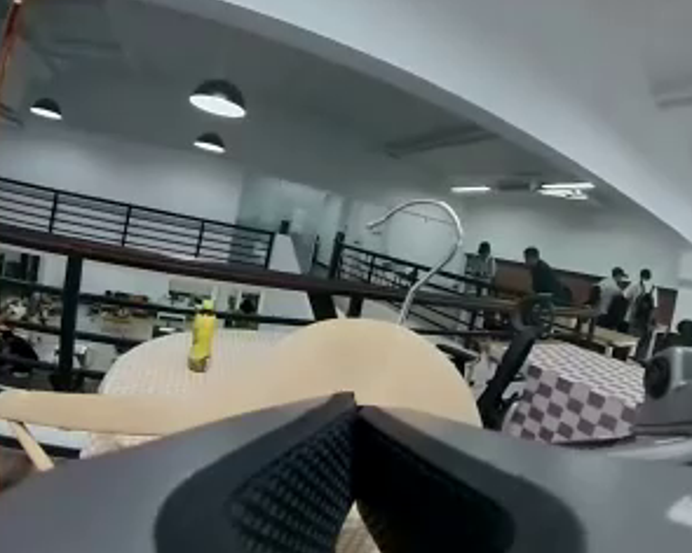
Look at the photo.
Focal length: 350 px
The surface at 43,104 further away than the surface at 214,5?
yes

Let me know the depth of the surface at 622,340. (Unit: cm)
353 cm

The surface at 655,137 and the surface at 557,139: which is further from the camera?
the surface at 655,137

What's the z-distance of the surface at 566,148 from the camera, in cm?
243 cm

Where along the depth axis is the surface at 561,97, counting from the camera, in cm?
235 cm

